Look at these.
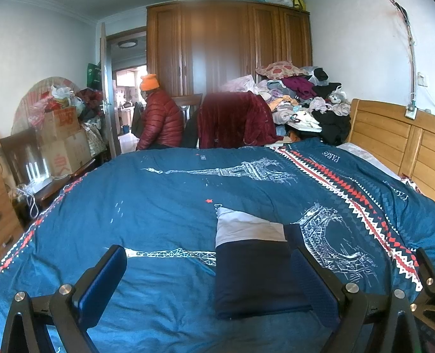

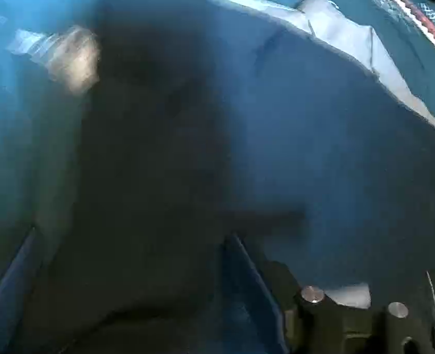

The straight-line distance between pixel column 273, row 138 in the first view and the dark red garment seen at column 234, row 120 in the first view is 0.4 meters.
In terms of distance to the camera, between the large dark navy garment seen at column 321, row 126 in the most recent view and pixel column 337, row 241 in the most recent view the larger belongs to the large dark navy garment seen at column 321, row 126 in the most recent view.
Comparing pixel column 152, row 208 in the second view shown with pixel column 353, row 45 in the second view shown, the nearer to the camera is pixel column 152, row 208 in the second view shown.
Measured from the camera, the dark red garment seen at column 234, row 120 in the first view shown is 1.6 meters away.
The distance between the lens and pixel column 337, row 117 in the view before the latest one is 1.4 meters.
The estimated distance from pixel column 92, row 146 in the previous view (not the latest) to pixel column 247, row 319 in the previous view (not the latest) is 2.1 meters.
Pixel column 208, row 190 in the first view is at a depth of 0.8 meters.
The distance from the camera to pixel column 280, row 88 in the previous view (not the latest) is 1.7 meters.
